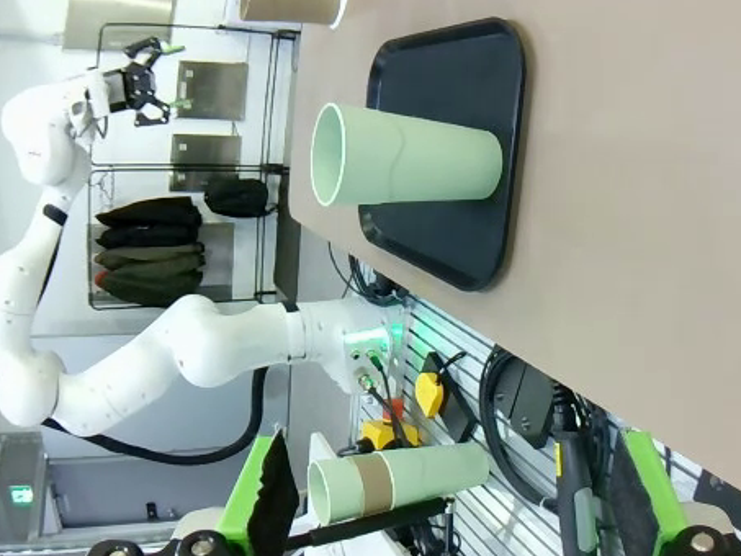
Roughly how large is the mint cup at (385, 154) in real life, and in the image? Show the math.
Actual span: about 17.3 cm
Opposite edges: (311, 154), (501, 154)
Apparent span = 501 - 311 = 190 px
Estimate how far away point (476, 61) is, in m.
0.560
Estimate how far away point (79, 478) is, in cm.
415.4
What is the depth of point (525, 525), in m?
0.755
